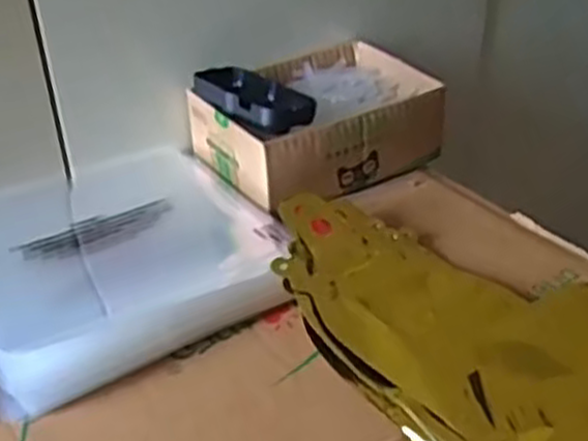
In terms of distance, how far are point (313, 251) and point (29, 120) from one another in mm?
367

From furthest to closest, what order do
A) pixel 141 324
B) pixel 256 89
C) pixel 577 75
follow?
pixel 577 75, pixel 256 89, pixel 141 324

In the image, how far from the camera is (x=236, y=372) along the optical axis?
508 millimetres

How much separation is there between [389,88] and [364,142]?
10.1 cm

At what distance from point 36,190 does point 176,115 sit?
0.476 feet

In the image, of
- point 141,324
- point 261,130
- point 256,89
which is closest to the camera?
point 141,324

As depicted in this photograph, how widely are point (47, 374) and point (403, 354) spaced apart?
0.719 feet

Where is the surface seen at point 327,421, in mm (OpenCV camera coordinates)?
(20, 117, 468)

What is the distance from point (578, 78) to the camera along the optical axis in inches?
66.11

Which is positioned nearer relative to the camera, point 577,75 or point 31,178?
point 31,178

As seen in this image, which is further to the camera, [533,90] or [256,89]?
[533,90]

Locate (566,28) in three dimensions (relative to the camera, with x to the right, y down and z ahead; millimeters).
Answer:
(561, -395, 1649)

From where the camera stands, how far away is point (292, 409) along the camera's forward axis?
47.9 centimetres

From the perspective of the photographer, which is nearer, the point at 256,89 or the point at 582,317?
the point at 582,317

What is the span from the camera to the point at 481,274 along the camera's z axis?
59.4 cm

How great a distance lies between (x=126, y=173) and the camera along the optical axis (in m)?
0.714

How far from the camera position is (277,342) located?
1.739 feet

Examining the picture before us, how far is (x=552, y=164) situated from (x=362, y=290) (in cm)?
134.5

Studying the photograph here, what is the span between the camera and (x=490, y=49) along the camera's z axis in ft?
2.943

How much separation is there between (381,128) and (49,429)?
34.4 cm

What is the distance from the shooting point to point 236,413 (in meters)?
0.478

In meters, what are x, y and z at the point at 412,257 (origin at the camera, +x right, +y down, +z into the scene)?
(0.085, 0.026, 0.579)

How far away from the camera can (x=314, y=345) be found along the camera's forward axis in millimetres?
521
